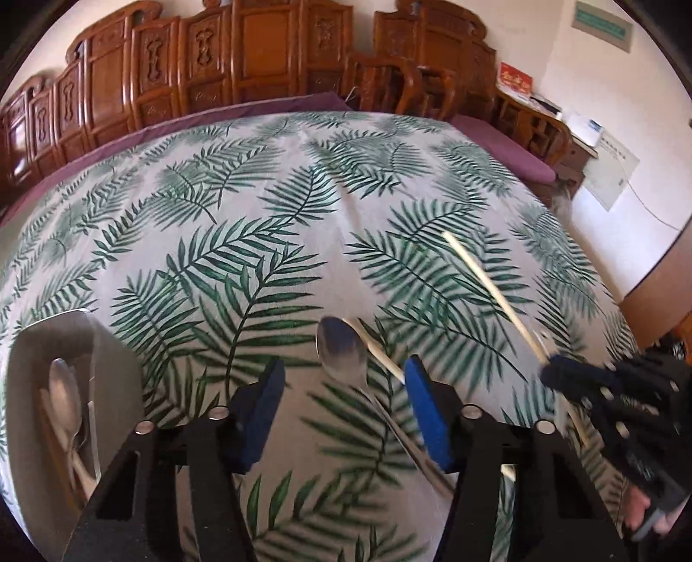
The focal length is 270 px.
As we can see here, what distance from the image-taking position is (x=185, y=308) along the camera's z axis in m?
0.167

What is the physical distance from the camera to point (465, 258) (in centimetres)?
22.5

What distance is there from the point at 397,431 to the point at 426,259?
0.460 ft

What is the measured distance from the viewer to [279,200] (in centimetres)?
24.6

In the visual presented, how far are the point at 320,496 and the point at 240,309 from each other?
130mm

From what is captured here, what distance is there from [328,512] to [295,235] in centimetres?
20.5

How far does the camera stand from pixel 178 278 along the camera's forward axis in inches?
7.16

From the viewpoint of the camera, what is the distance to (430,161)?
0.343 metres

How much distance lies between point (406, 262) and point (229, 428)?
0.592 feet

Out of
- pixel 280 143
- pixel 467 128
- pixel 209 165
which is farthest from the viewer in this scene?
pixel 467 128

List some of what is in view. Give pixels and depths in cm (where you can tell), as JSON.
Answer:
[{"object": "metal spoon", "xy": [343, 346], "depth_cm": 16.3}, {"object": "metal utensil holder", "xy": [116, 393]}]

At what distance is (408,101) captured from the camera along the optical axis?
0.513 meters

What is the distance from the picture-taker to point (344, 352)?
162mm

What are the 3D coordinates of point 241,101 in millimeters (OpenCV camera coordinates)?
(-410, -763, 789)

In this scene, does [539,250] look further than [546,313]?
Yes

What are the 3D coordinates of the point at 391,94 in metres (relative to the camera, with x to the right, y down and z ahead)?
(0.127, -0.553, 0.576)

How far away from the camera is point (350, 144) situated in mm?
340
